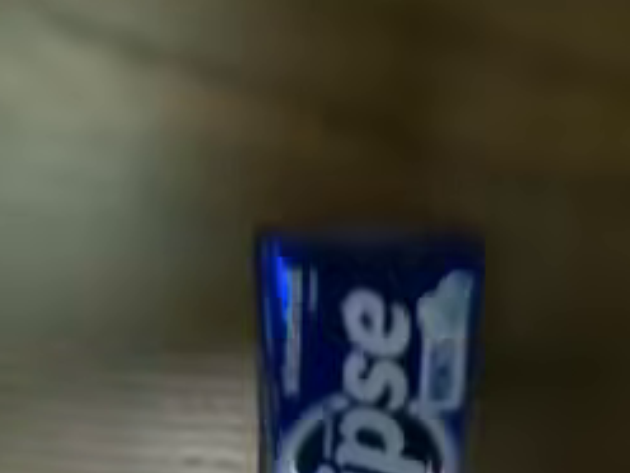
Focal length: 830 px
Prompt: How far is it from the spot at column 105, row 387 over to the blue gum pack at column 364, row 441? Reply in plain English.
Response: distance from the spot at column 105, row 387 to the blue gum pack at column 364, row 441 is roughly 5.5 centimeters

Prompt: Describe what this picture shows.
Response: A blurry close view shows part of a dark blue pack with white lettering ending in "pse", on a brownish, wood-like surface.

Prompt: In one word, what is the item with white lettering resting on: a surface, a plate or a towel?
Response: Surface

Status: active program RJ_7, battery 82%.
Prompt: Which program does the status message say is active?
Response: RJ_7

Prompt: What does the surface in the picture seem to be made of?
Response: It seems to be made of wood, though it is blurry.

